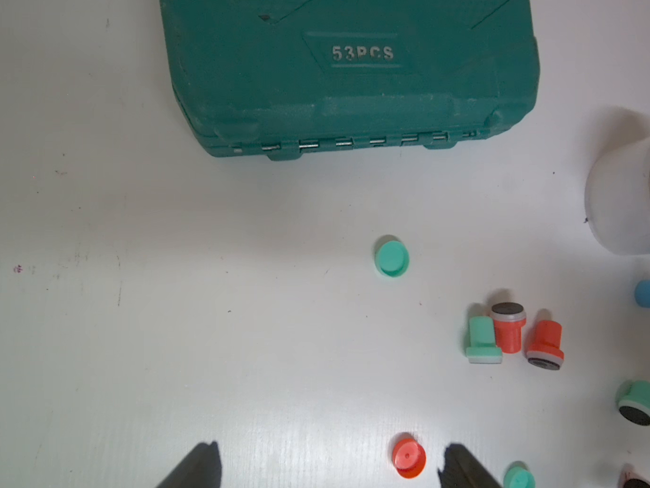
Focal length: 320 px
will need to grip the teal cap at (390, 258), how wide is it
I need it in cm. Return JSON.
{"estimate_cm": 2.7}
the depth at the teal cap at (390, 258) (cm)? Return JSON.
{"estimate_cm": 25.0}
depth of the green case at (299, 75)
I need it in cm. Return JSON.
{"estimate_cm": 18.3}
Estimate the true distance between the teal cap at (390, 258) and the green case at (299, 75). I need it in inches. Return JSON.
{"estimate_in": 5.3}
